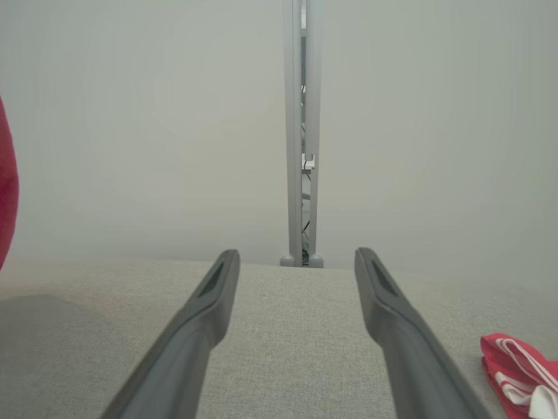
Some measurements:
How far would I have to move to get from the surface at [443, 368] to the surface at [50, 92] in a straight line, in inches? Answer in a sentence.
The actual distance between the surface at [443, 368] and the surface at [50, 92] is close to 35.2 in.
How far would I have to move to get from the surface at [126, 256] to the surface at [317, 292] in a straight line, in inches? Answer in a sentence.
The actual distance between the surface at [126, 256] and the surface at [317, 292] is close to 25.2 in.
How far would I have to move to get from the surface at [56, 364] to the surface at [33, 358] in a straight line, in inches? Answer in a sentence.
The actual distance between the surface at [56, 364] and the surface at [33, 358] is close to 1.1 in.
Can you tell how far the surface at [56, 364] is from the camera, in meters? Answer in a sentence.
The surface at [56, 364] appears at a camera distance of 0.257 m.
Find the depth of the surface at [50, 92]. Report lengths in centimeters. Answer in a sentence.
The z-distance from the camera to the surface at [50, 92] is 68.8 cm.
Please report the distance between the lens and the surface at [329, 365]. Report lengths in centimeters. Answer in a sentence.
Relative to the camera, the surface at [329, 365] sits at a depth of 24.5 cm.
